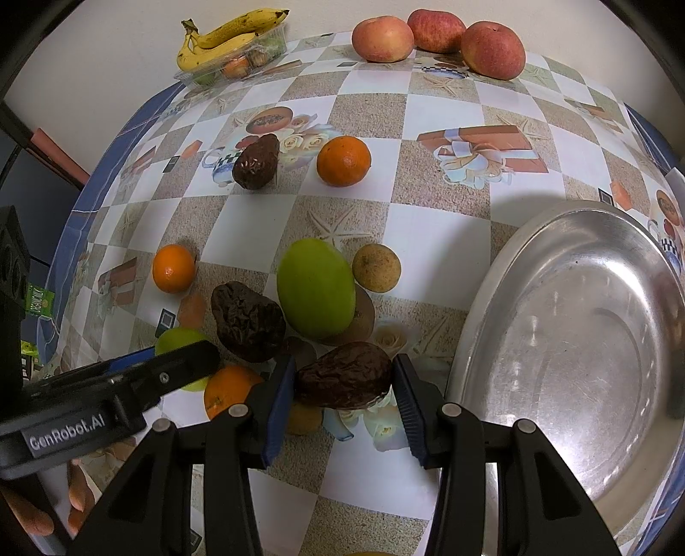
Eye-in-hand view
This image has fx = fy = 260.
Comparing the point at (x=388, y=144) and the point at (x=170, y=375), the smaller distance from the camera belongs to the point at (x=170, y=375).
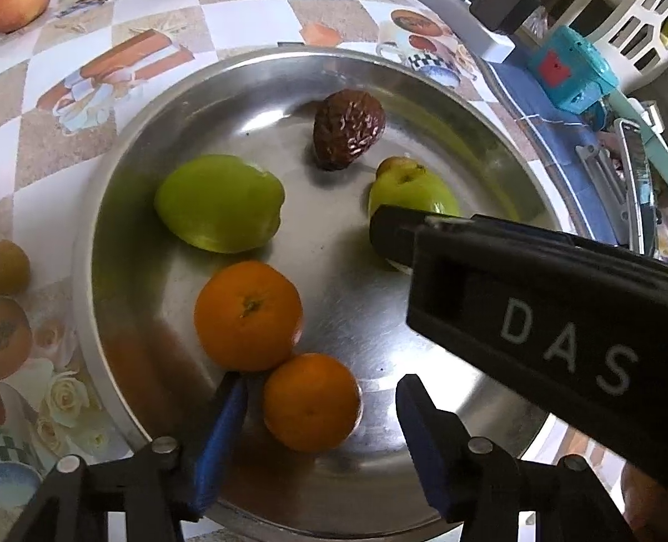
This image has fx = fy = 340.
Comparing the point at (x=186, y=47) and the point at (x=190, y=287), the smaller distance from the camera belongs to the point at (x=190, y=287).
